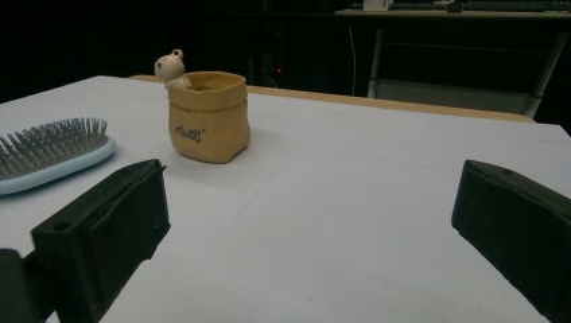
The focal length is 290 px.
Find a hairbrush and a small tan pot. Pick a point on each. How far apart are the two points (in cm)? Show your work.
Hairbrush: at (46, 151), depth ≈ 28.3 cm
Small tan pot: at (209, 127), depth ≈ 27.8 cm
Offset across the image ≈ 16.2 cm
Depth offset = 28.3 - 27.8 = 0.5 cm
Distance = √(offset across the image² + depth offset²) = √(16.2² + 0.5²) = 16.2 cm
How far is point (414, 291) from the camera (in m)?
0.17
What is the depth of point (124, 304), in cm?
16.7
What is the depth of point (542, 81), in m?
1.30
